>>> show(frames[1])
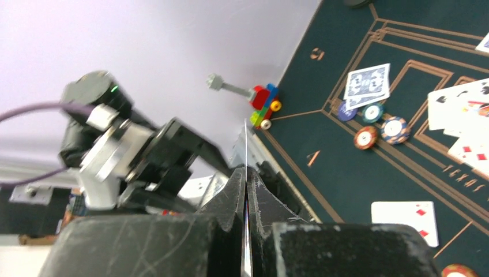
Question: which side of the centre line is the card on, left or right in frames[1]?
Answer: right

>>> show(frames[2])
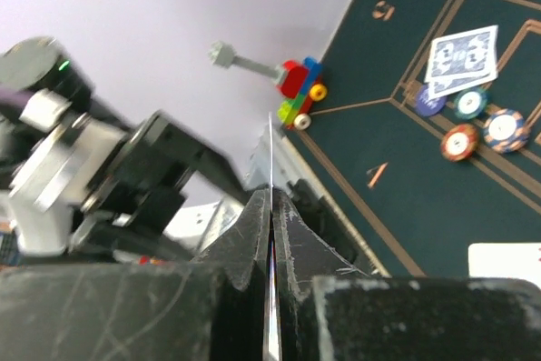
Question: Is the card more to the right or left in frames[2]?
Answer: right

